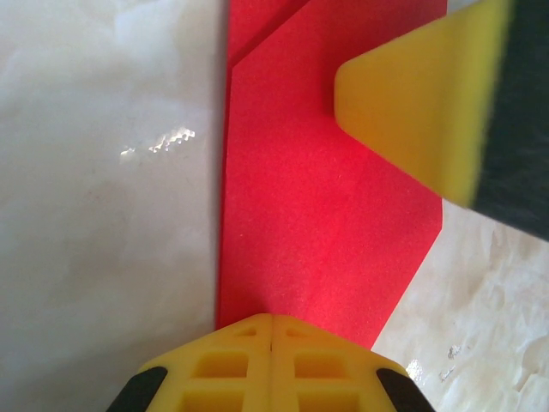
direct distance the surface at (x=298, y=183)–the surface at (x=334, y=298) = 1.6 inches
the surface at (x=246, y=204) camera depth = 3.3 inches
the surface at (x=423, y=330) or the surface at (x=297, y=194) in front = the surface at (x=297, y=194)
